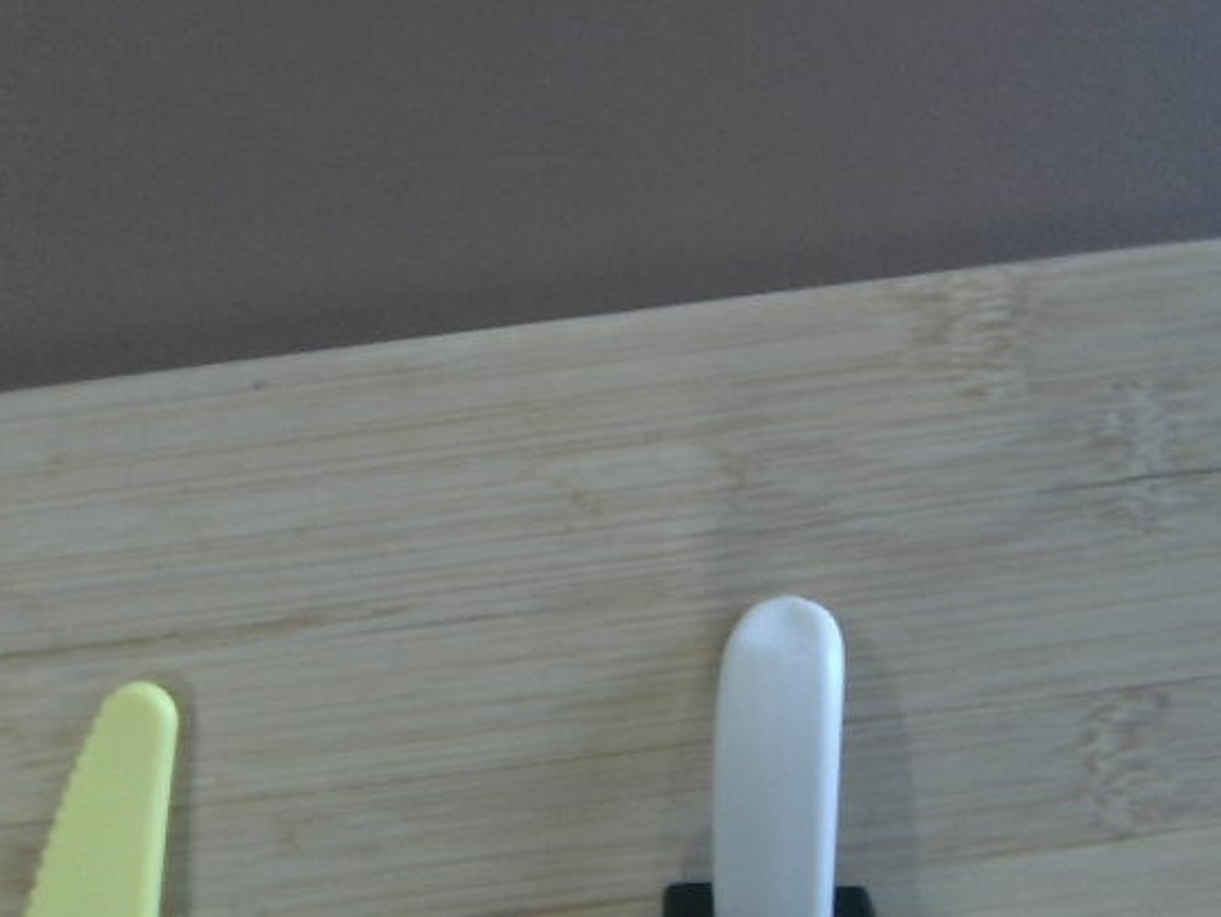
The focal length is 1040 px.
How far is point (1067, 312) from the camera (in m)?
0.15
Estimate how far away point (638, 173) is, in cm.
16.7
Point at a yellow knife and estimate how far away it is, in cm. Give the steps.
Position in the image: (99, 871)
Opposite edges: (64, 797), (166, 807)
Size in pixels = √((166 - 64)² + (807 - 797)²) = 102 px
Real size ≈ 1.5 cm
Depth = focal length × real size / size in pixels = 1040 × 1.5 / 102 = 15.3 cm
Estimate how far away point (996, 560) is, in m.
0.15
